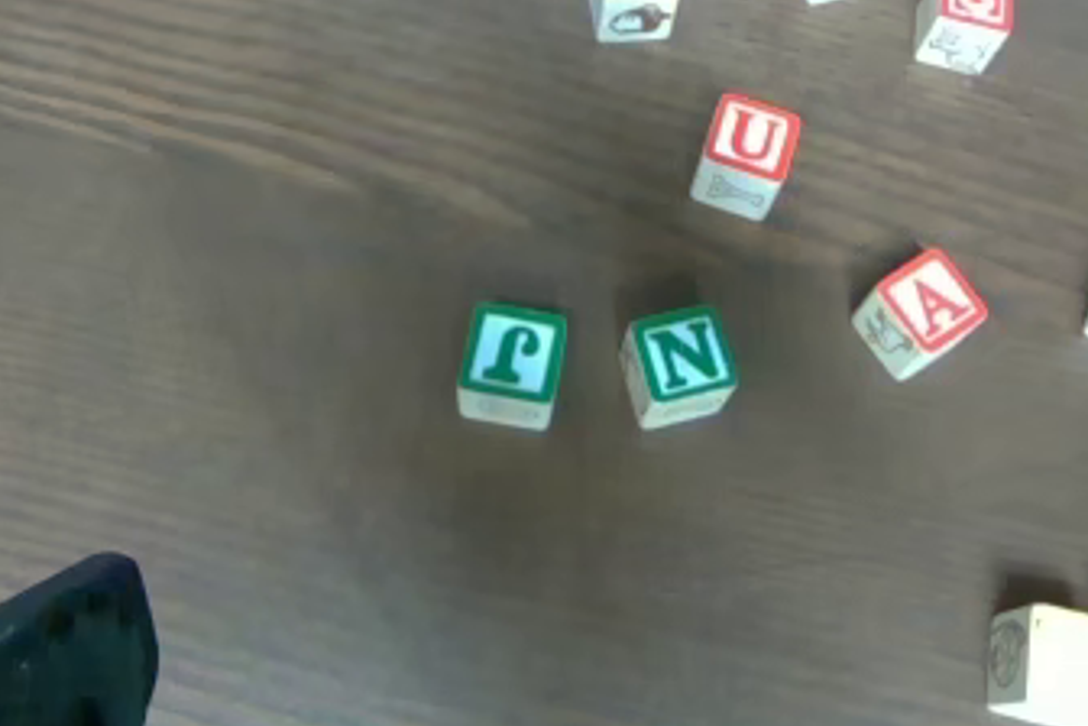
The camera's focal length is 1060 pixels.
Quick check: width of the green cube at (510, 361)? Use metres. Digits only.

0.030

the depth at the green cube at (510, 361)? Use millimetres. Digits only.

330

